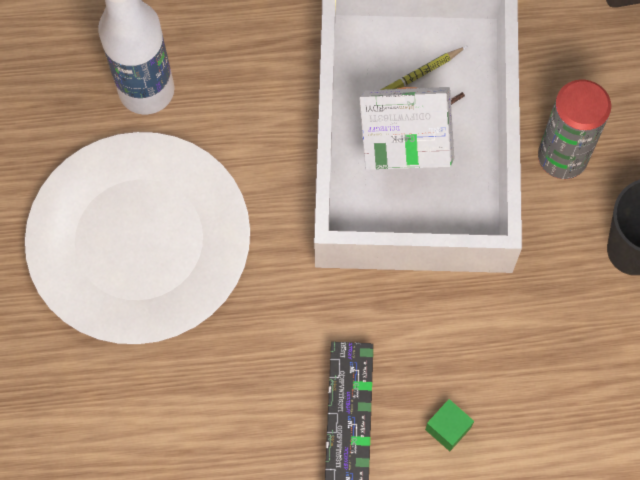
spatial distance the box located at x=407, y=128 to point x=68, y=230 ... 36 centimetres
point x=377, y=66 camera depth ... 152 centimetres
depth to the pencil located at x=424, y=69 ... 151 centimetres
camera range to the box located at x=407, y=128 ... 139 centimetres
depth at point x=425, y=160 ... 139 centimetres
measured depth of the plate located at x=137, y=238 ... 146 centimetres
